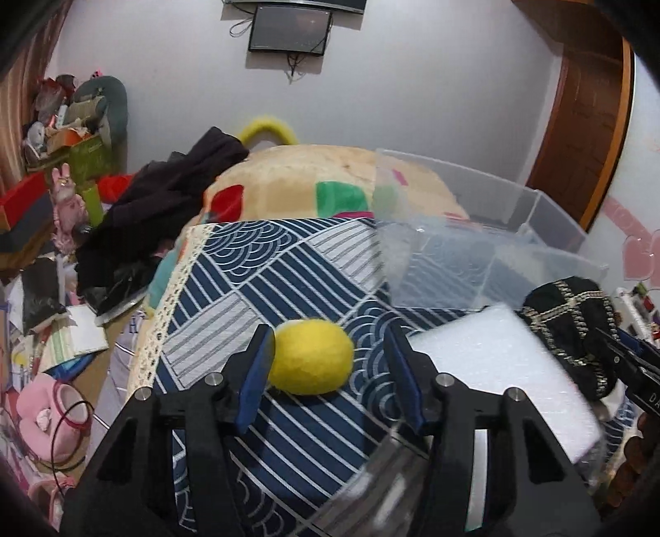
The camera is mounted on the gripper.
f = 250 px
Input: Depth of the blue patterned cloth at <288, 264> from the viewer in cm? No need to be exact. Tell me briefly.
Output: Depth: 20 cm.
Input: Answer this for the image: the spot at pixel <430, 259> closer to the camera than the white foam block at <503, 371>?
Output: No
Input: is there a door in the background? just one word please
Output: yes
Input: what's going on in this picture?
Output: a gripper with two dark fingers is reaching toward a round yellow object on a blue and white patterned cloth, in a cluttered room with clear plastic bins and piles of stuff around.
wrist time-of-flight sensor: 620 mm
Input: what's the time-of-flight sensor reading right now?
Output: it's reading 620 mm.
